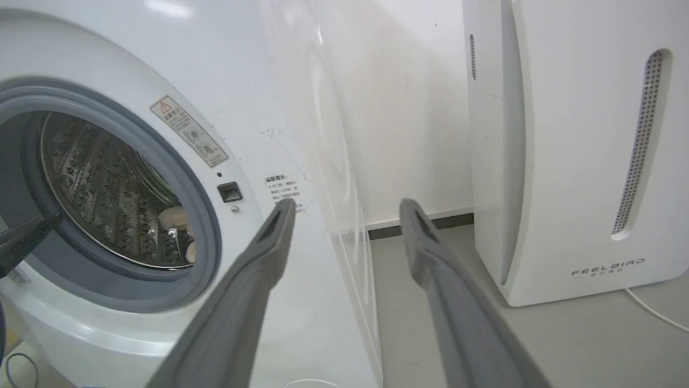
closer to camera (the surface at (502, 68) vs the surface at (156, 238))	surface at (502, 68)
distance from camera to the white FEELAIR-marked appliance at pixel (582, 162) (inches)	15.7
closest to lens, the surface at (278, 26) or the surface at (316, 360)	surface at (278, 26)
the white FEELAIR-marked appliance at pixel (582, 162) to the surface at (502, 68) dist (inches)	7.6
